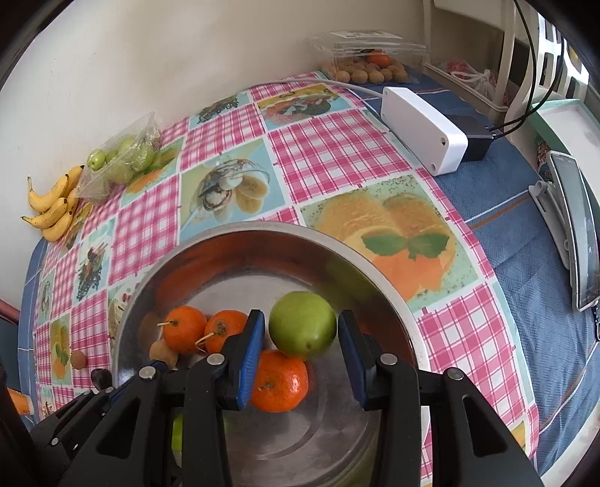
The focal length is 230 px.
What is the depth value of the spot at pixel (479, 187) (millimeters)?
170mm
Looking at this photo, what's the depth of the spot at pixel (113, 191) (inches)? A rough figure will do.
12in
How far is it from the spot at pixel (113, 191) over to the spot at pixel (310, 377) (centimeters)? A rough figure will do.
41cm
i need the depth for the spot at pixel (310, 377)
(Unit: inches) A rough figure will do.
5in
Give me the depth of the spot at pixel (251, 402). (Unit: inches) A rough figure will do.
4in
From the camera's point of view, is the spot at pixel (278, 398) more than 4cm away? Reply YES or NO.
YES
